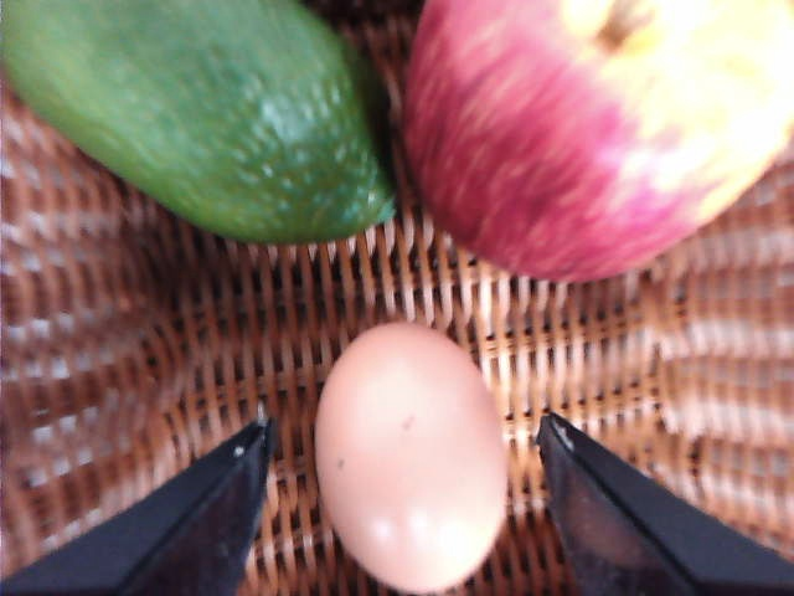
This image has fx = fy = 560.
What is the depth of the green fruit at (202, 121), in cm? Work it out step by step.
True size ≈ 6.2 cm
Endpoints: (47, 121), (385, 121)
Apparent size = 385 - 47 = 338 px
Depth = focal length · true size / apparent size = 560 · 6.2 / 338 = 10.3 cm
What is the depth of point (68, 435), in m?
0.118
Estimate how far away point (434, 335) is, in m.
0.128
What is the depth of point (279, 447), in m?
0.153
